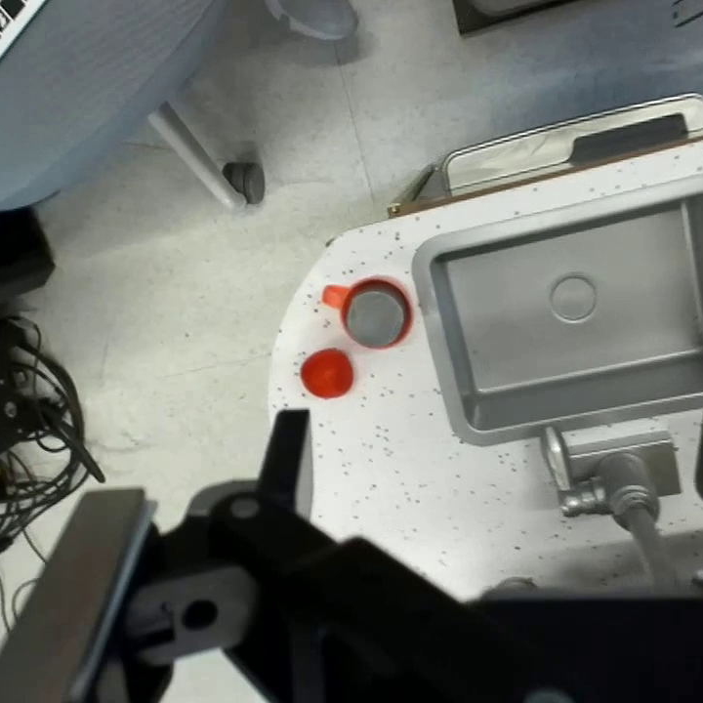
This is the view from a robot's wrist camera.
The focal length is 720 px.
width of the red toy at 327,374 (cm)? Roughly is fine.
The red toy at 327,374: about 4 cm.

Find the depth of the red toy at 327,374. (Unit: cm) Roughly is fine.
About 59 cm.

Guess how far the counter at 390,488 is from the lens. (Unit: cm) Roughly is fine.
I'd estimate 65 cm.

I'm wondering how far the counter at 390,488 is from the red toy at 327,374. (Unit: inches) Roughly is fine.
It comes to 5 in.

